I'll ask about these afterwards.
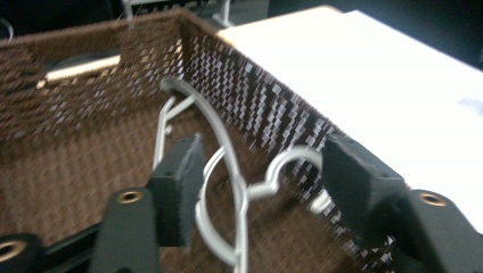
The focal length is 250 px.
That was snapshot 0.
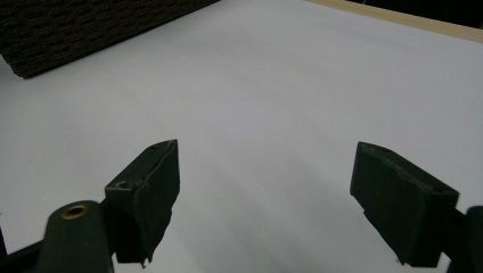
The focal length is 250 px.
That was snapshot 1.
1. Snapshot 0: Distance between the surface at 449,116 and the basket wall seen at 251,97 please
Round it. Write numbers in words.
Forty centimetres
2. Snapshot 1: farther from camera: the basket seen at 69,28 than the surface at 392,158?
Yes
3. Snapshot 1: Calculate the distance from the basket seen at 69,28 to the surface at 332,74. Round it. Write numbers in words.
Thirty-five centimetres
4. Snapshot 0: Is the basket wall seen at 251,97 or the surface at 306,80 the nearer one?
The basket wall seen at 251,97
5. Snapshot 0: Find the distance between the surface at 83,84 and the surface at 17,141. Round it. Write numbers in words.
Ten centimetres
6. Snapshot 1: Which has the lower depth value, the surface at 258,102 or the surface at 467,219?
The surface at 467,219
